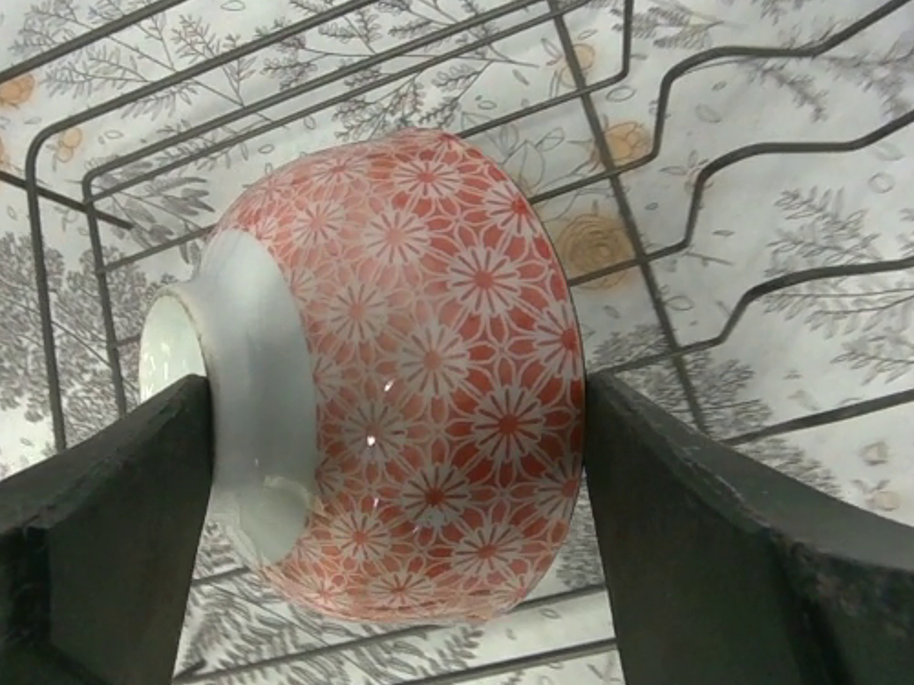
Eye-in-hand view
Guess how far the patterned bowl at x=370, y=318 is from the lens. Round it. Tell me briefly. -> About 12 cm from the camera.
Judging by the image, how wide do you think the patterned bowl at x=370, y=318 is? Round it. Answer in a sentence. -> My estimate is 7 cm.
